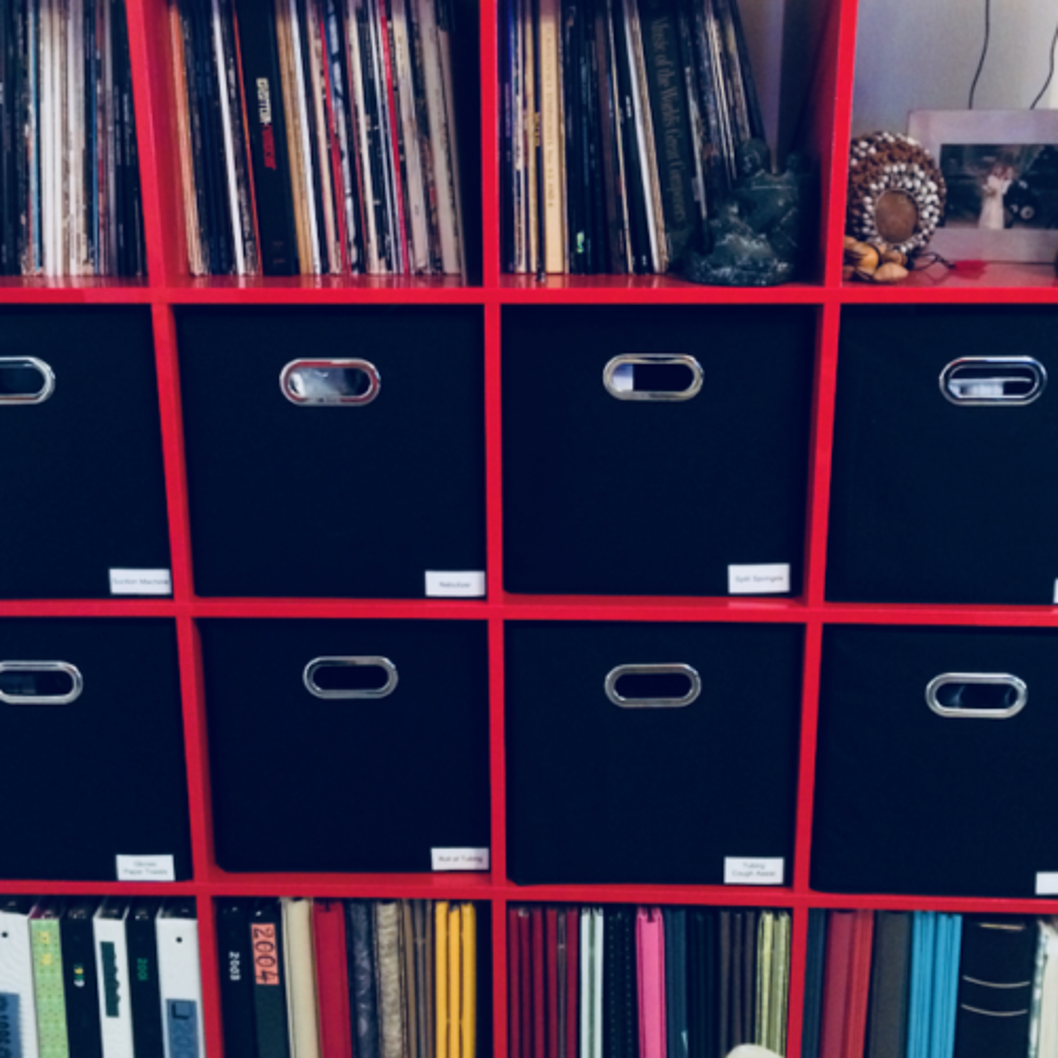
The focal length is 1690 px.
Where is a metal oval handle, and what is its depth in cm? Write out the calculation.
Position in the image: (993, 381)
Edges: (940, 384), (1046, 377)
Size in the image = sqrt((1046 - 940)^2 + (384 - 377)^2) = 106 px
Actual size ≈ 11.1 cm
Depth = focal length * actual size / size in the image = 1690 * 11.1 / 106 = 177.0 cm
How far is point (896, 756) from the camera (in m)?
1.815
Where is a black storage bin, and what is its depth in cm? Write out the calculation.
Position in the image: (654, 451)
Edges: (504, 483), (809, 411)
Size in the image = sqrt((809 - 504)^2 + (483 - 411)^2) = 313 px
Actual size ≈ 32.9 cm
Depth = focal length * actual size / size in the image = 1690 * 32.9 / 313 = 177.6 cm
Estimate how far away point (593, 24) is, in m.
1.812
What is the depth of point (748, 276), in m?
1.724
